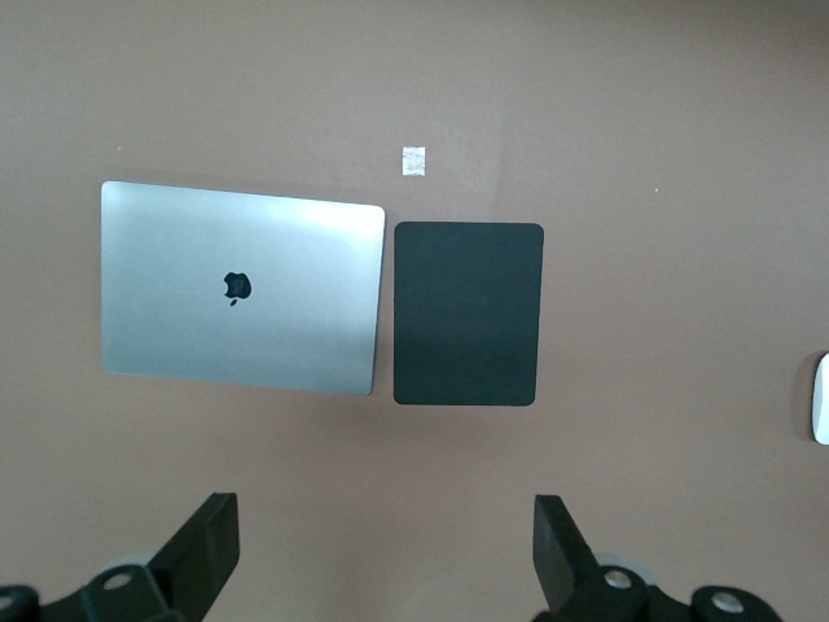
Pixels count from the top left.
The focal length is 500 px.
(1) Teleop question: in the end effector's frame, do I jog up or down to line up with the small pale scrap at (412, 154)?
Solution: up
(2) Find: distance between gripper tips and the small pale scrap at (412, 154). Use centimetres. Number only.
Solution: 43.9
